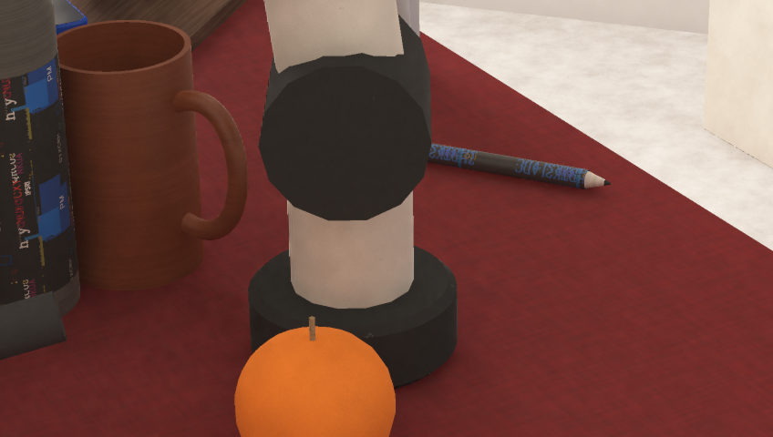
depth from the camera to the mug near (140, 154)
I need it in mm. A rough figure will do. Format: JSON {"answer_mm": 1009}
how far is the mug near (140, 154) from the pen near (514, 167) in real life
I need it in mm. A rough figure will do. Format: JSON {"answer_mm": 228}
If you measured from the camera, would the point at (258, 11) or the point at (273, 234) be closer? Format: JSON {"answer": "point at (273, 234)"}
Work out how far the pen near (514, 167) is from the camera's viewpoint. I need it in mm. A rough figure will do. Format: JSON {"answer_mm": 1141}
